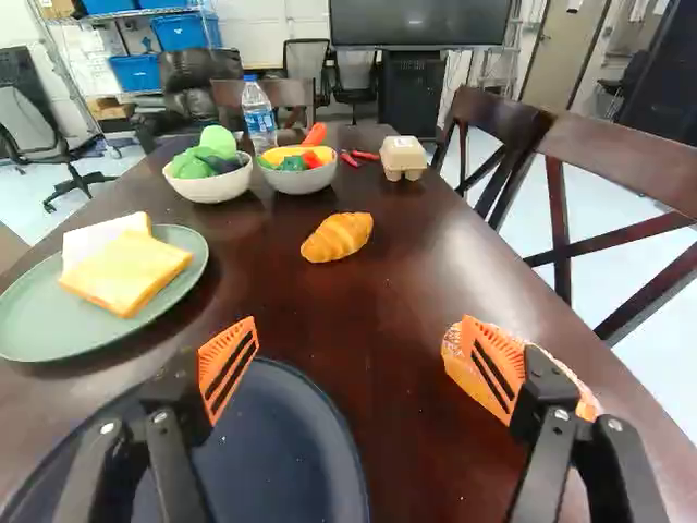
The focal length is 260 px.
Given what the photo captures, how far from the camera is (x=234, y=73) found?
2140mm

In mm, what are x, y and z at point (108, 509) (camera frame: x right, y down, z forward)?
(-82, 77, 79)

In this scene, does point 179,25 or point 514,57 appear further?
point 514,57

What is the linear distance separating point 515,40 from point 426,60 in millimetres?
1906

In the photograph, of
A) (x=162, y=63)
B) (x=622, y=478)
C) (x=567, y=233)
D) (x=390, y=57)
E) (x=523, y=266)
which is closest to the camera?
(x=622, y=478)

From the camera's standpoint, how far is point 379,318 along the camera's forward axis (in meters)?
0.296

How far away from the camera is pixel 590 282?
1.295 meters

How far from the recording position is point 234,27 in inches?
98.39

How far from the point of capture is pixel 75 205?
194.7 centimetres

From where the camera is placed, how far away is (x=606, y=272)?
135.5 cm

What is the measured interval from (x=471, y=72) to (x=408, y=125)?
154.7 cm

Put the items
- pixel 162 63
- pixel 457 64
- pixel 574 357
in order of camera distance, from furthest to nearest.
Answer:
pixel 457 64 → pixel 162 63 → pixel 574 357

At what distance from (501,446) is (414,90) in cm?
322.9

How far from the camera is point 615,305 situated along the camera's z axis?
46.66 inches

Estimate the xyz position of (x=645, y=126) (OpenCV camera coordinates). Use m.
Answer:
(2.495, -1.284, 2.151)

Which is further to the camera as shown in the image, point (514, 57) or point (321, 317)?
point (514, 57)

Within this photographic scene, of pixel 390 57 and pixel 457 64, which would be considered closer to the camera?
pixel 390 57

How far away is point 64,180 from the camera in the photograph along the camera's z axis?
2229 millimetres

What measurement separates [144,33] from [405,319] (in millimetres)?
4121

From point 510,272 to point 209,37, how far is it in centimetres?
318.6

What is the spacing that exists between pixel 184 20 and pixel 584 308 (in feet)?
11.391

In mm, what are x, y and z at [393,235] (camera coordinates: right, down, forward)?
(55, -60, 421)

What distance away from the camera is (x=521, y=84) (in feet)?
12.071
